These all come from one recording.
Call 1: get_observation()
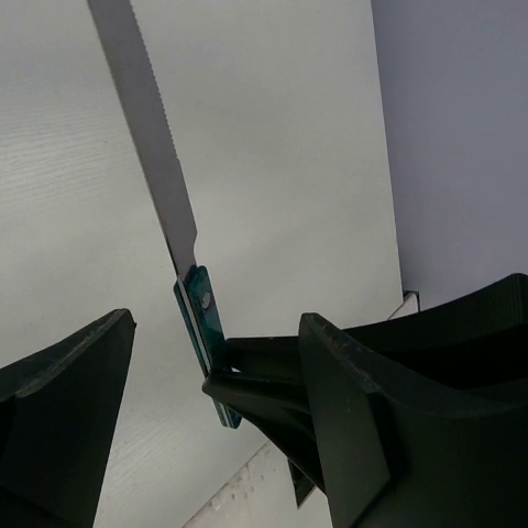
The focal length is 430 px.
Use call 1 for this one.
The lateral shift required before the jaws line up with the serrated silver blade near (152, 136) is 1.4 centimeters left.
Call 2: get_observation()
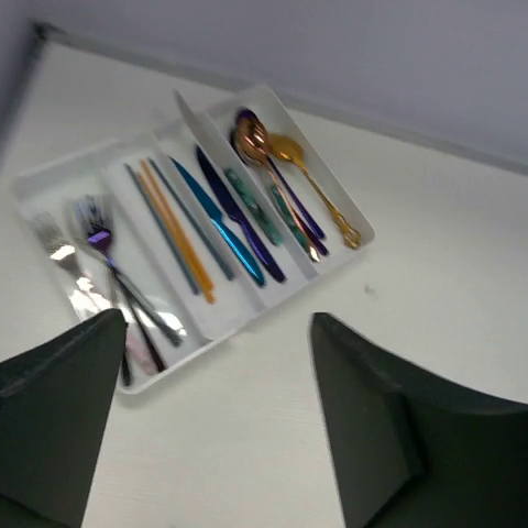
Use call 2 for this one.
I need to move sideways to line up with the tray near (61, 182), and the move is 19.8 centimeters left.
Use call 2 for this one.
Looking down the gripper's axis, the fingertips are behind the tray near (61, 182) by 31.9 centimeters.
